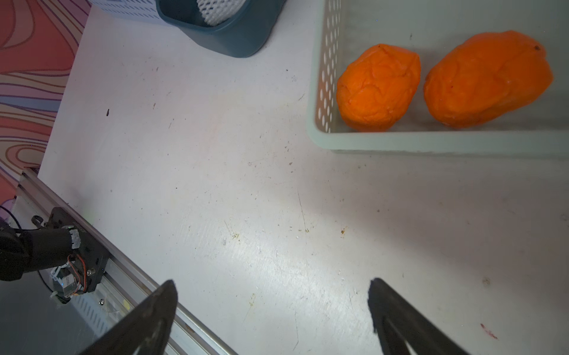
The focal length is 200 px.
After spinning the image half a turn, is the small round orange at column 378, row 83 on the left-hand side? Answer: Yes.
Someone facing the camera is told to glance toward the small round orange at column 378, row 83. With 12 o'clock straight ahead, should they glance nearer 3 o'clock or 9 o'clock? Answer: 9 o'clock.
